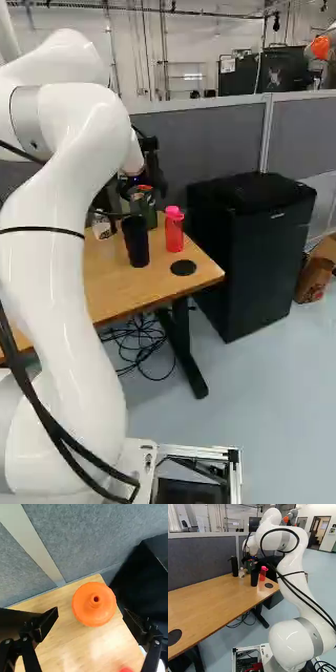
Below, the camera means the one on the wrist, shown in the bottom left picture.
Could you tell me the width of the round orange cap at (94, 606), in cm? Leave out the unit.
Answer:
6.7
